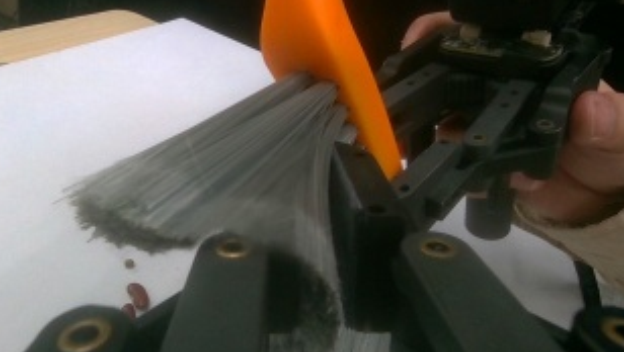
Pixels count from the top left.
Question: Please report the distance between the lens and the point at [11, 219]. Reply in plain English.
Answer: The point at [11, 219] lies at roughly 233 mm from the camera.

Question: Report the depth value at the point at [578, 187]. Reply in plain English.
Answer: From the look of it, the point at [578, 187] is 219 mm from the camera.

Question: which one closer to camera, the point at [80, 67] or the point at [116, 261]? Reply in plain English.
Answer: From the camera's viewpoint, the closer of the point at [80, 67] and the point at [116, 261] is the point at [116, 261].

